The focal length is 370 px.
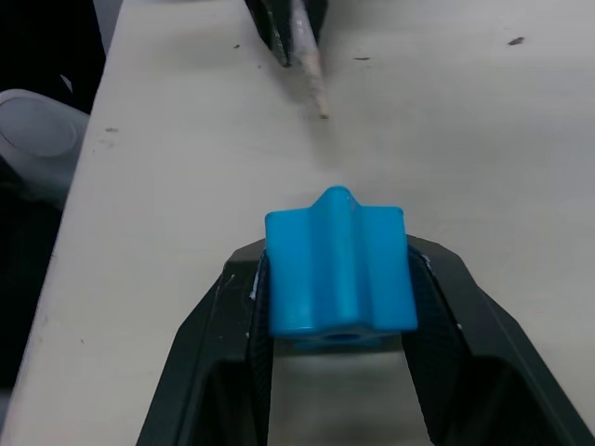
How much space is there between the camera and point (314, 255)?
79 mm

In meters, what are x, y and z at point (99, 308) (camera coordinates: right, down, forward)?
(-0.055, 0.025, 0.099)

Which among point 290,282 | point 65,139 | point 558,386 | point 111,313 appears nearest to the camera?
point 558,386

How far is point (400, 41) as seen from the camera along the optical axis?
145 millimetres

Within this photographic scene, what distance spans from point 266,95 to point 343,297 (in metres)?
0.092

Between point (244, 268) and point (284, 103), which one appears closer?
point (244, 268)

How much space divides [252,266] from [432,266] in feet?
0.120

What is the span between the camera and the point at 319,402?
0.085 meters

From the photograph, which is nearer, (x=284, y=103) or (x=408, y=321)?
(x=408, y=321)

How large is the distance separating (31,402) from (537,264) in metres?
0.137

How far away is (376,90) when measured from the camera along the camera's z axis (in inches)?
5.22

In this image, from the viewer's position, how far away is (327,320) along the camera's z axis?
71 mm

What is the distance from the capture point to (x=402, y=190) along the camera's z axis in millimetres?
112

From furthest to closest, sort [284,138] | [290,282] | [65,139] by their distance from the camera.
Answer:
[65,139]
[284,138]
[290,282]

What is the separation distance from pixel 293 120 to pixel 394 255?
0.069 m

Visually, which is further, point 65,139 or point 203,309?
point 65,139

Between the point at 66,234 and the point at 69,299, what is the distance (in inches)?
0.85

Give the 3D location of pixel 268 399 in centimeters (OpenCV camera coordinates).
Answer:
(-0.6, 3.6, 7.3)

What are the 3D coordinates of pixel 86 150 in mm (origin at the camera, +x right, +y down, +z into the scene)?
(-73, -24, 126)

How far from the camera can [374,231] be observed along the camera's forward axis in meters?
0.080

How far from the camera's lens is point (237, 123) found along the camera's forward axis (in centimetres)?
12.9

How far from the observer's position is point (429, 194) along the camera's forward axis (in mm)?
111

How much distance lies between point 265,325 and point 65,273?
69 millimetres
